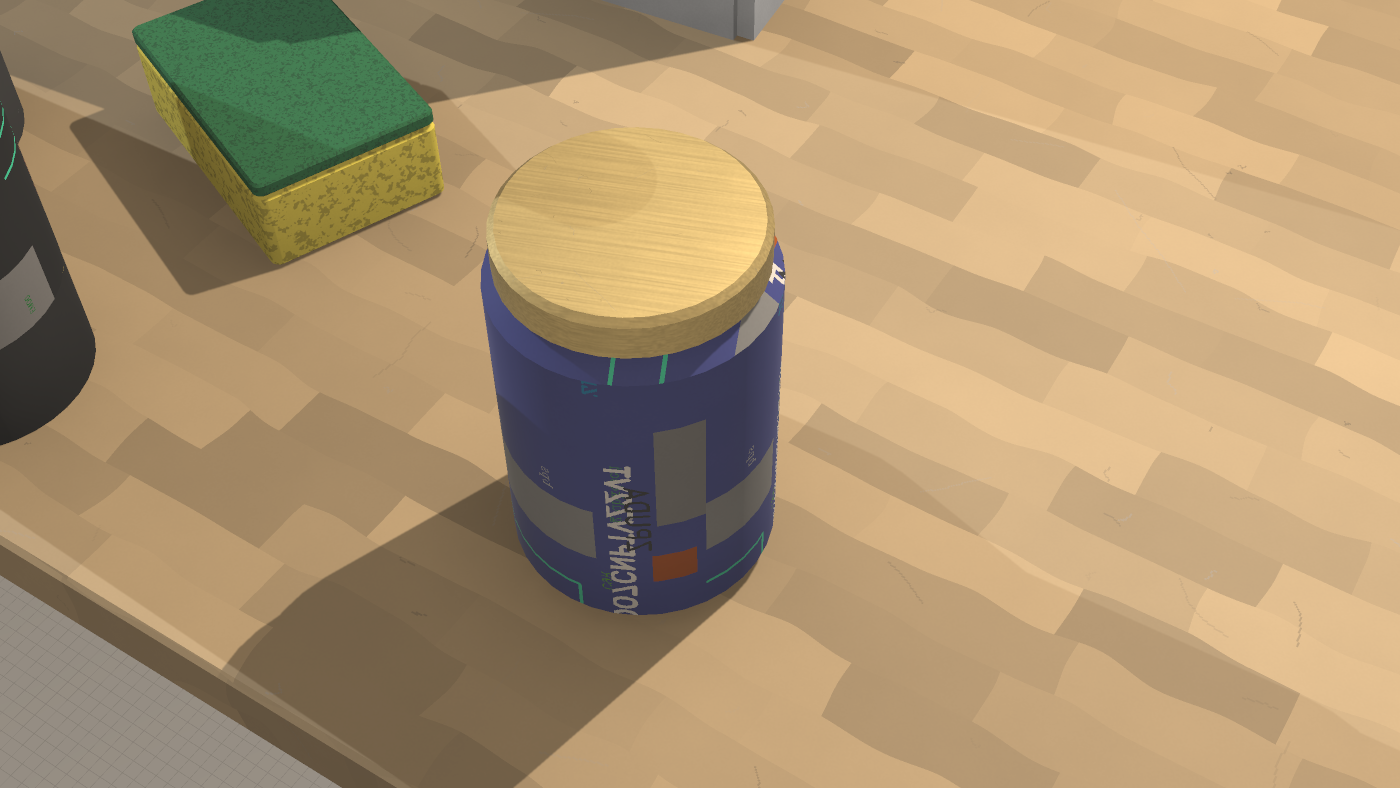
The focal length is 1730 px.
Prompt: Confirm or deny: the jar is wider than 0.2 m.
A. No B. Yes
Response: A.

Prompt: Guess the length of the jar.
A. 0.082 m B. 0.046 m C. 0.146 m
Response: C.

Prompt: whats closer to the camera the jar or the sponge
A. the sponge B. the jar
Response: B.

